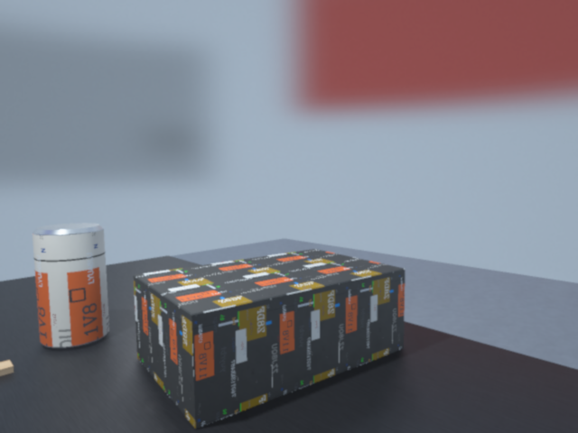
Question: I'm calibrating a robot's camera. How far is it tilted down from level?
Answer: Approximately 6°

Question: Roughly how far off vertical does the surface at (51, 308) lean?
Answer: Approximately 0°

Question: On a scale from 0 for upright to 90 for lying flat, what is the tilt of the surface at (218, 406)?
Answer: Approximately 0°

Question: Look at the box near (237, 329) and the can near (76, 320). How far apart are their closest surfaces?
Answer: Approximately 2.6 inches

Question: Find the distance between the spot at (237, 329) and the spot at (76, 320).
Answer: Approximately 8.4 inches

